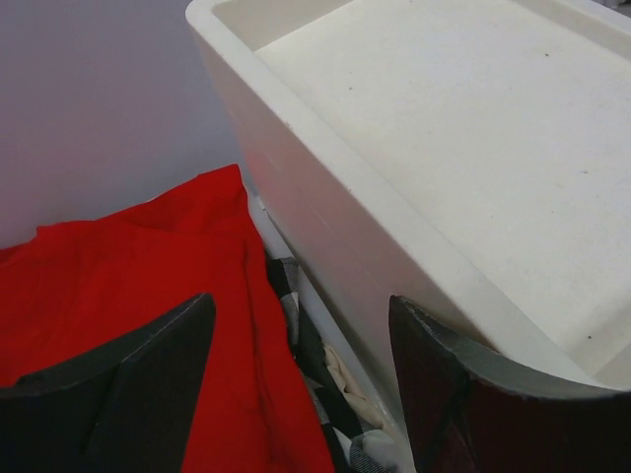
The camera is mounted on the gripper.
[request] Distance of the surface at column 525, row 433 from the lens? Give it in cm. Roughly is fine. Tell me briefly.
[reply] Roughly 5cm from the viewpoint.
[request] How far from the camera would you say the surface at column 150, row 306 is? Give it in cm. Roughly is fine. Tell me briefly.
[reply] 31cm from the camera.
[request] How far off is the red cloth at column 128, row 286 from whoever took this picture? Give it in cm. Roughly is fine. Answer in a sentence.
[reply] The depth is 32cm.
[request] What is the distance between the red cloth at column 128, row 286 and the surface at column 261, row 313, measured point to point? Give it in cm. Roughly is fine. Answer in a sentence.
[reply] The distance is about 13cm.
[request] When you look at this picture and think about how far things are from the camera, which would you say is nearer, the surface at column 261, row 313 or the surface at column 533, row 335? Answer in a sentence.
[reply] It looks like the surface at column 533, row 335 is nearer.
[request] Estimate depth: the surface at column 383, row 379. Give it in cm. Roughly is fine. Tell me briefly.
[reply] Maybe 25cm.
